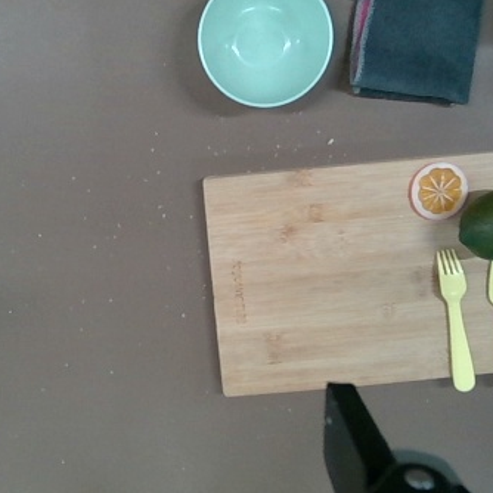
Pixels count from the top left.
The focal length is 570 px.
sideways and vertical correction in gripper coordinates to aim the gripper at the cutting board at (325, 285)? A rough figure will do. 14 cm right / 9 cm down
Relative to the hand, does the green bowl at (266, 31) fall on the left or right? Right
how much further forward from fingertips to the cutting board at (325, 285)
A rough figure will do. ~41 cm
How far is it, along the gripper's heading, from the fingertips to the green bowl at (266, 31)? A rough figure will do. ~40 cm
